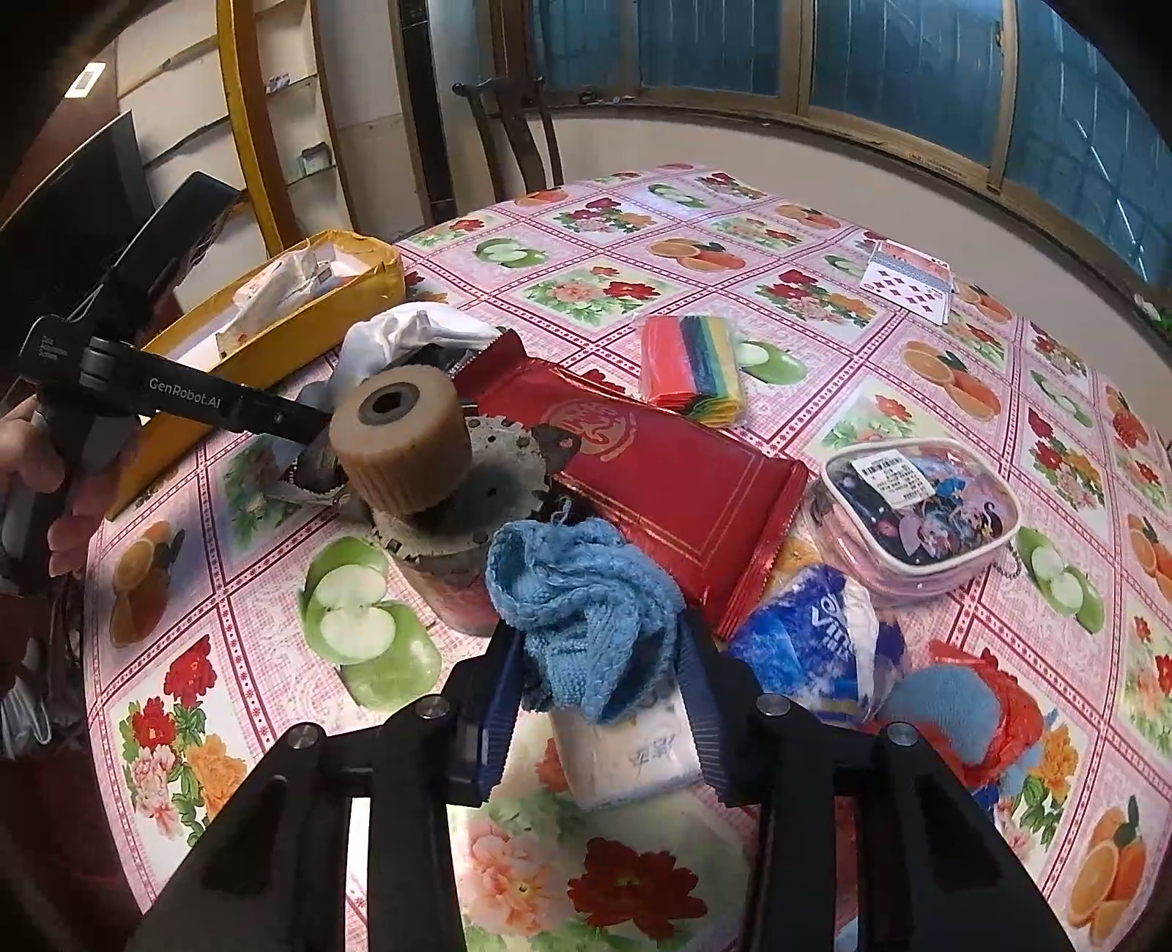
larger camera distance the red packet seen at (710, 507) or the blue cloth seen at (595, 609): red packet
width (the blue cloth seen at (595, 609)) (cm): 4.2
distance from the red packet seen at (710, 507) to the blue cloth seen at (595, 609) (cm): 7.4
